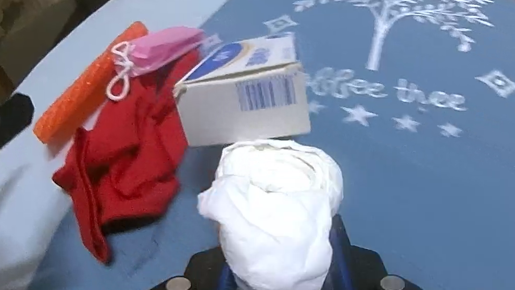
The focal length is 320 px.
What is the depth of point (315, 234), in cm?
9.8
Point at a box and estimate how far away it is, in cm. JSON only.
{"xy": [253, 100], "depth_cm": 12.5}
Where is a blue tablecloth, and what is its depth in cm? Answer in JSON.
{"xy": [414, 204], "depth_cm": 15.1}
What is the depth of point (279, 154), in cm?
12.6
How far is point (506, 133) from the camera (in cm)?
16.5
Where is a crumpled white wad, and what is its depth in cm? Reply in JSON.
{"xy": [279, 204], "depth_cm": 10.4}
